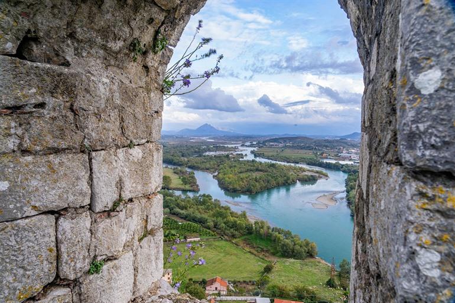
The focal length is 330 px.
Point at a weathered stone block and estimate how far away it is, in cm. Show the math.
Position in the image: (125, 174)
Opposite edges: (92, 191), (162, 155)
Size in the image = √((162 − 92)² + (191 − 155)²) = 79 px
Real size ≈ 45.0 cm
Distance from the camera = focal length × real size / size in the image = 330 × 45.0 / 79 = 188.0 cm
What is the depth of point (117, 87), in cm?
190.8
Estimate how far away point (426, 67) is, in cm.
166.2
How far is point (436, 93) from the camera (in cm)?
165.7
